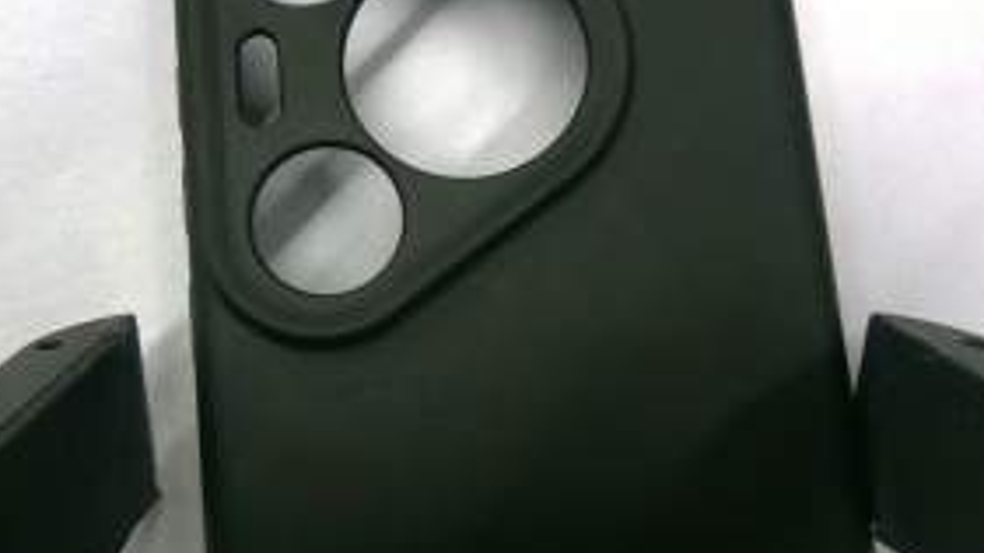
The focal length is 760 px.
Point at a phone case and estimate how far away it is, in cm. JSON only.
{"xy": [534, 488], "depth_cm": 9.5}
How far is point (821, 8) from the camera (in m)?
0.106
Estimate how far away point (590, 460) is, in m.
0.096
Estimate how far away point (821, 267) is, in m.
0.098
